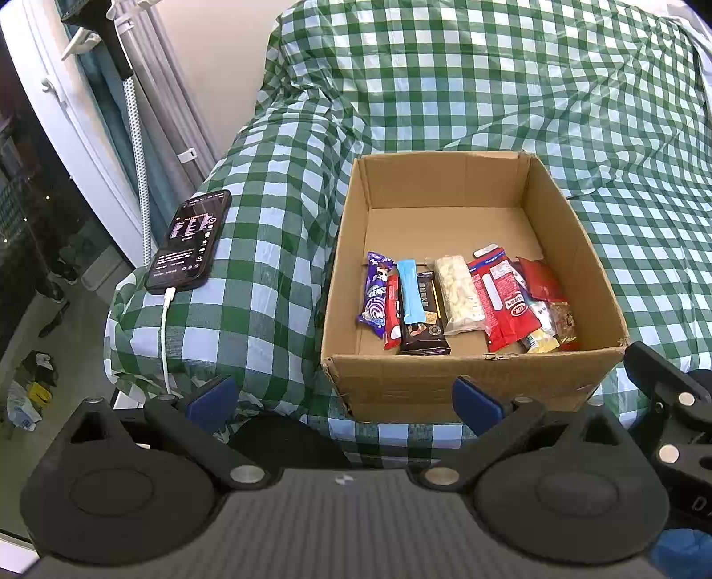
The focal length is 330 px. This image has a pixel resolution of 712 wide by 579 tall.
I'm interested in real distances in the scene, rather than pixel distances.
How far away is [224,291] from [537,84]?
72.4 cm

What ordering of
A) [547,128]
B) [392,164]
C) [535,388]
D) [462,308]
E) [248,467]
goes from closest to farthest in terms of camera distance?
[248,467]
[535,388]
[462,308]
[392,164]
[547,128]

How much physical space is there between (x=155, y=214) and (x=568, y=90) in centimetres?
104.8

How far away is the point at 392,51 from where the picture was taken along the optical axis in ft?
1.81

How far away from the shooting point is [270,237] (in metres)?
0.36

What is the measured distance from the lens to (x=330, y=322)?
28.5 centimetres

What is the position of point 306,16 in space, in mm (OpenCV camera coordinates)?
(-85, -607, 519)

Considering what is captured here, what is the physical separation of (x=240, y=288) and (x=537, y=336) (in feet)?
1.01

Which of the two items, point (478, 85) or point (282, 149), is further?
point (478, 85)

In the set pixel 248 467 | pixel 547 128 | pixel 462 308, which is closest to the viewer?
pixel 248 467

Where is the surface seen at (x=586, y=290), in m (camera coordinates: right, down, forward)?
(0.256, -0.008, 0.285)

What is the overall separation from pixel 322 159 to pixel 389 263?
0.755 feet

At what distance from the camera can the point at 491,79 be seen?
54.0cm

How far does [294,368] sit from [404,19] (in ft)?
2.28

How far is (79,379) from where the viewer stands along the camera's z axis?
114.9cm

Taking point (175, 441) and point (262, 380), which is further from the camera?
point (262, 380)

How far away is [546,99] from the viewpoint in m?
0.49

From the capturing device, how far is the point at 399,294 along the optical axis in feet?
1.29

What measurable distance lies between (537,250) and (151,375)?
1.613 feet

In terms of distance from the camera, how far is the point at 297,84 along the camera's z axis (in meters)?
0.61

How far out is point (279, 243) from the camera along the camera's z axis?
365 mm

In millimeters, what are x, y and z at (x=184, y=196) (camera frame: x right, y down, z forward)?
(-441, -277, 797)

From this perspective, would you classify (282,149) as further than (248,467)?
Yes
